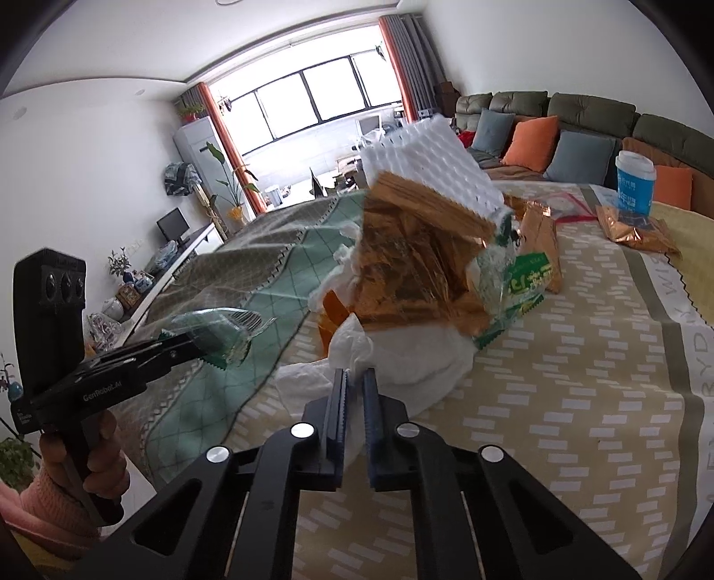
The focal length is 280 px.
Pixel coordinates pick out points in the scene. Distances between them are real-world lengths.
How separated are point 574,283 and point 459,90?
3596 millimetres

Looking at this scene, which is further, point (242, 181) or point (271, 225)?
point (242, 181)

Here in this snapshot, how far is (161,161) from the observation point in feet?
7.481

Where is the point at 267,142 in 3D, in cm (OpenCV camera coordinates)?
(-155.0, -302.4, 419.1)

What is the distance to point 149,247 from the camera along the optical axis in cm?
204.4

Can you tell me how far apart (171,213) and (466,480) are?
3174 mm

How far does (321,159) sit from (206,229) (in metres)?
2.724

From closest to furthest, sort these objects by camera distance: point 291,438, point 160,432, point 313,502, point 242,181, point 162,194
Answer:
point 291,438
point 313,502
point 160,432
point 162,194
point 242,181

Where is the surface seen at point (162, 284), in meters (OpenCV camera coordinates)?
(-1.495, -0.178, 1.774)

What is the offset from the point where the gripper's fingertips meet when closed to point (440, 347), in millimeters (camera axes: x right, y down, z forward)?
(43, -16, 3)

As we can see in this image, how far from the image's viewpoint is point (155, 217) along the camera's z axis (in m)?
2.174

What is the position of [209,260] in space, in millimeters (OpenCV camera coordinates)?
(-218, -72, 376)

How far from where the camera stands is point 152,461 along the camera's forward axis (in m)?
0.145

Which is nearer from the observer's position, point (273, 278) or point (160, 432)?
point (160, 432)

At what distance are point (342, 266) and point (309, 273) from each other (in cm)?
8.0

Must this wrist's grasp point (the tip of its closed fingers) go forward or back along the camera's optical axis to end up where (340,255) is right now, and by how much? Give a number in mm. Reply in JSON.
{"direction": "forward", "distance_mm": 103}

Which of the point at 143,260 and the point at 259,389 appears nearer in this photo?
the point at 259,389

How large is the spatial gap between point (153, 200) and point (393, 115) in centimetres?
379.3

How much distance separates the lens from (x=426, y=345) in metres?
0.131

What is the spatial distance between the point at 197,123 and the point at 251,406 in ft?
12.405

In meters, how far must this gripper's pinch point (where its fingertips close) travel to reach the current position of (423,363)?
0.035

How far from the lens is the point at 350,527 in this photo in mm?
94

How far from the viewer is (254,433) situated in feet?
0.489

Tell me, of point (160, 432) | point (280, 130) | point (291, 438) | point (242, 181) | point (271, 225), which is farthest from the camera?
point (280, 130)

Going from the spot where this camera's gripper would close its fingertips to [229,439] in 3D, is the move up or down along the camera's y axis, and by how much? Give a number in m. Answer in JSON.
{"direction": "down", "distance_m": 0.049}

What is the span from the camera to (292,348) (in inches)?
7.83

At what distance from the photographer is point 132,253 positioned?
1.818m
